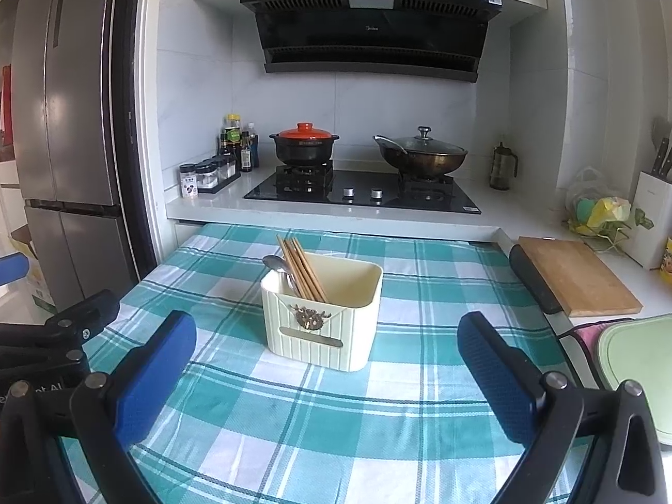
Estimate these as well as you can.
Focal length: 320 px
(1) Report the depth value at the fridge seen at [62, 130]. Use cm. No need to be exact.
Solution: 86 cm
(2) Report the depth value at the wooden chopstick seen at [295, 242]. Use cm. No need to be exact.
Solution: 53 cm
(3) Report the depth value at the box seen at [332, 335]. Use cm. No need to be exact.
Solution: 41 cm
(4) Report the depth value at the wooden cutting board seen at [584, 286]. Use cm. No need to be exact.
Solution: 47 cm
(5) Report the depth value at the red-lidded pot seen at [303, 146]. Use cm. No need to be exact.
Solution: 106 cm
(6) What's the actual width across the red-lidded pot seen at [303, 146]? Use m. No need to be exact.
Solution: 0.20 m
